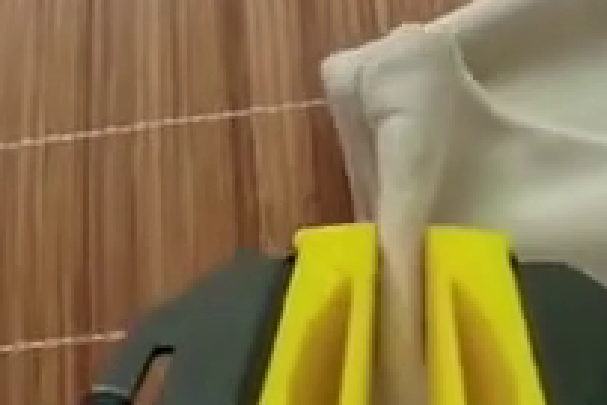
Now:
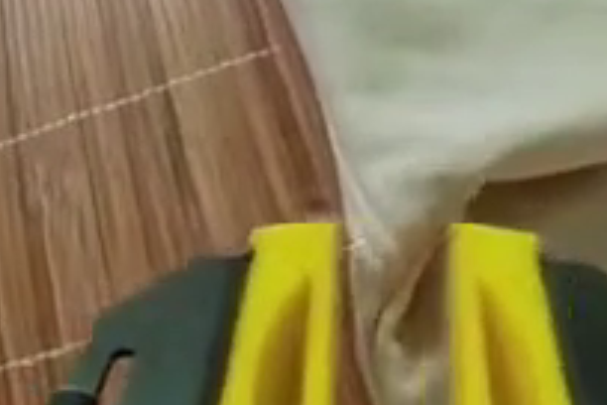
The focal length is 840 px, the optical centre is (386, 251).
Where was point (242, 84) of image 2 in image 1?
out of view
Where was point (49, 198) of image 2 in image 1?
out of view
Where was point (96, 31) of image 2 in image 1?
out of view
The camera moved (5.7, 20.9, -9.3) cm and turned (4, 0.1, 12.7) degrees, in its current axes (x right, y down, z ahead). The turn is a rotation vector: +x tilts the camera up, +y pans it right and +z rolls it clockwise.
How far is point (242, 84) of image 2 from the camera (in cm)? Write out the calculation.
Match in image 1: out of view, so can't triangulate
Depth by eye ≈ 23.7 cm
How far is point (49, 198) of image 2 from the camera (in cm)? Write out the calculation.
Match in image 1: out of view, so can't triangulate
Depth by eye ≈ 22.6 cm
